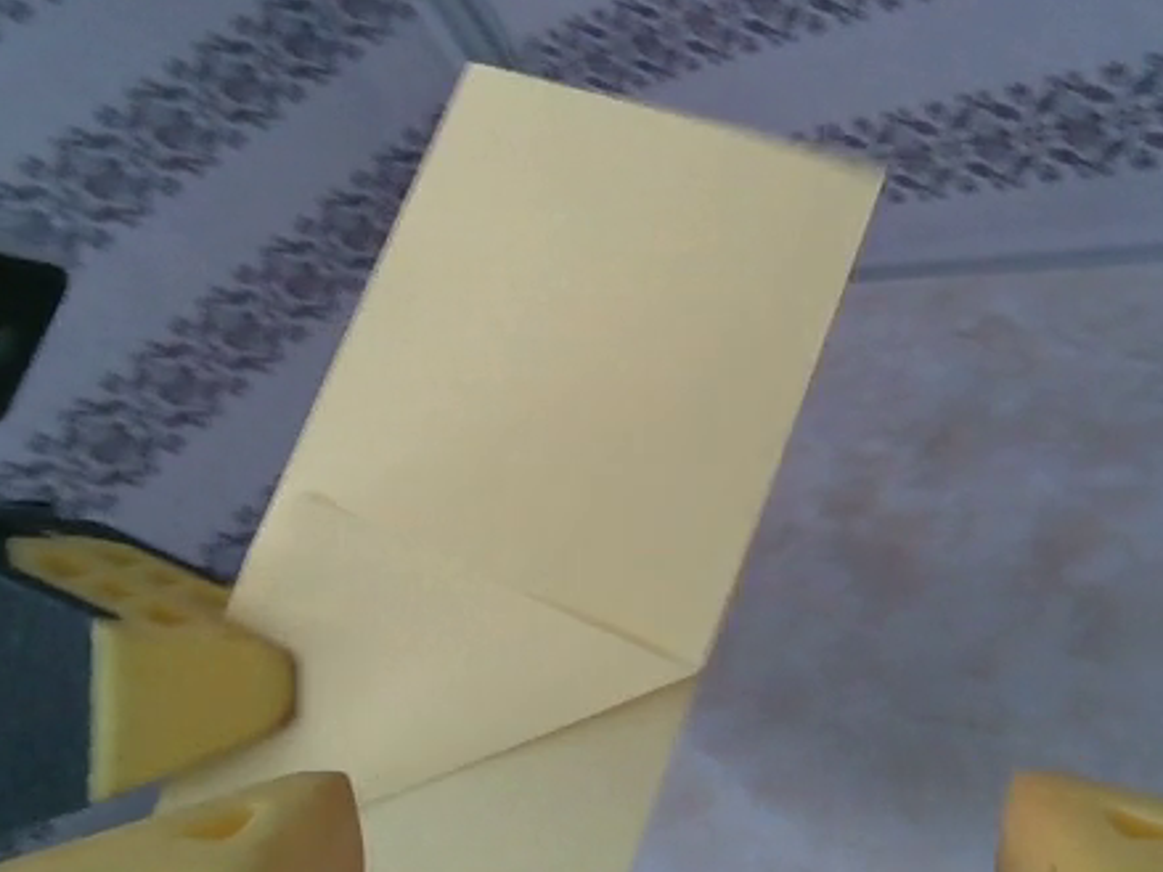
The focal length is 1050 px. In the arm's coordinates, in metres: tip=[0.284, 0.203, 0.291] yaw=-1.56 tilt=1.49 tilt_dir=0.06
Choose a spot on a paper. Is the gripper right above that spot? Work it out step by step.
Paper: at (496, 555)
Where the gripper would land: below the picture
Gap right in the picture ≈ -0.060 m
Gap up in the picture ≈ 0.110 m
Picture right, in the arm's axes = (cos(yaw), sin(yaw)) = (cos(-1.56), sin(-1.56)) = (0.011, -1.000)
Picture up, in the arm's axes = (-sin(yaw), cos(yaw)) = (1.000, 0.011)
Move = gap right × picture right + gap up × picture up = -0.060 × (0.011, -1.000) + 0.110 × (1.000, 0.011) = (0.109, 0.061) m
New position = tip + move = (0.284, 0.203) + (0.109, 0.061) = (0.393, 0.264) m
Length of the move = √(0.109² + 0.061²) = 0.125 m
Lined up (within 0.02 m)? 0.125 ≥ 0.02, so no
